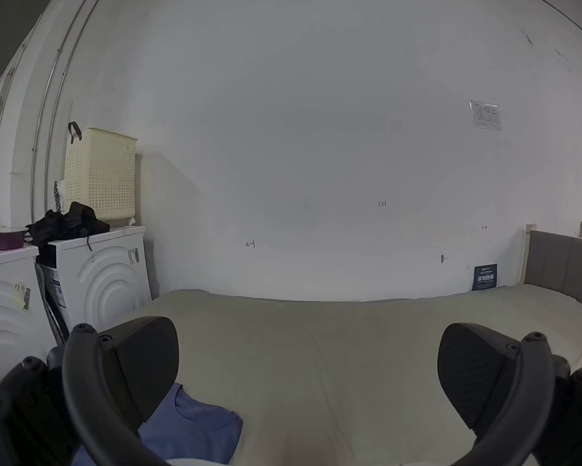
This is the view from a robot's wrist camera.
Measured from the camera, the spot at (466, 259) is 1.018m away.
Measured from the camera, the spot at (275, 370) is 0.597m away.
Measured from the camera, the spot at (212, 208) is 1.182m away.
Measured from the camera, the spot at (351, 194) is 1.067m away.
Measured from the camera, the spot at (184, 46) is 1.077m away.
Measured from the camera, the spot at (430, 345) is 0.632m away.
